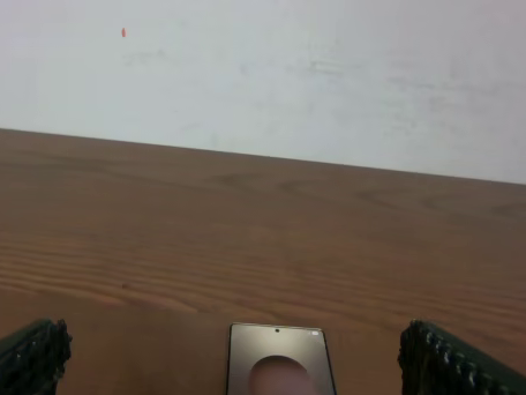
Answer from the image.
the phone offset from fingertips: right by 3.2 cm, down by 15.3 cm, forward by 10.9 cm
